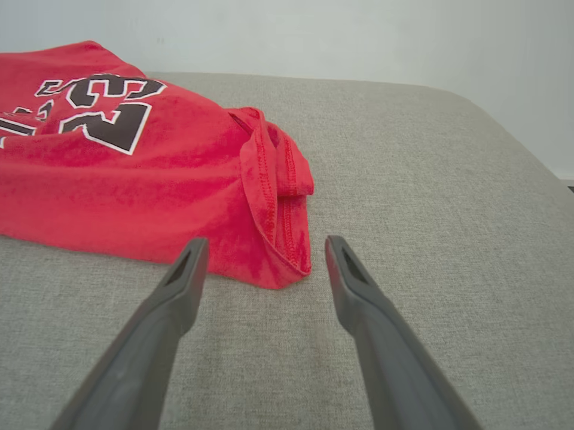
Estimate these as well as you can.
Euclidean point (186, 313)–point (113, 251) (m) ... 0.115
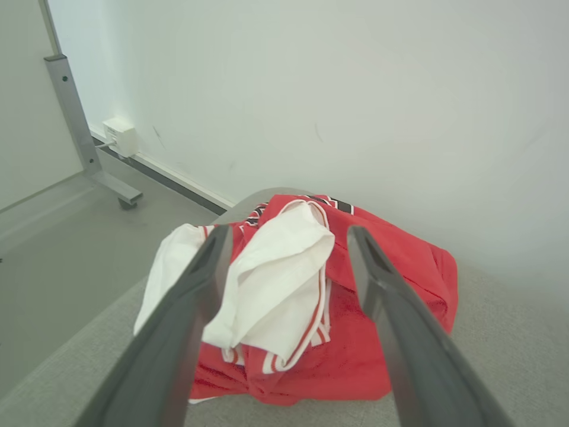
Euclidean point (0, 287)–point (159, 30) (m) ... 0.655
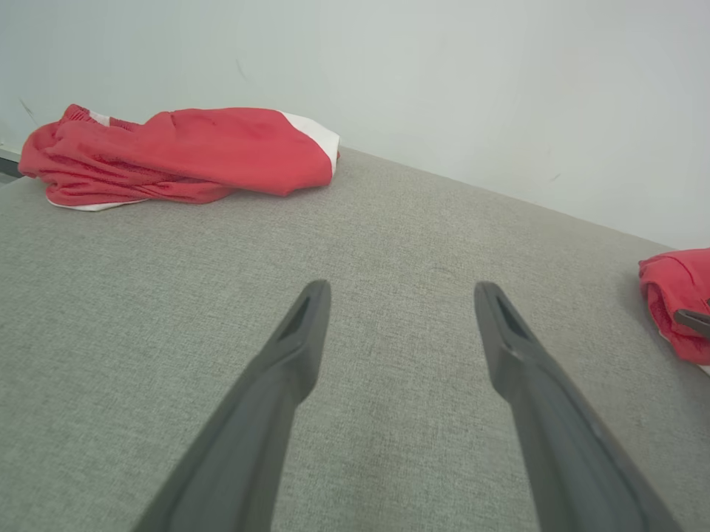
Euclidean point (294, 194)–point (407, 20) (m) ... 0.388
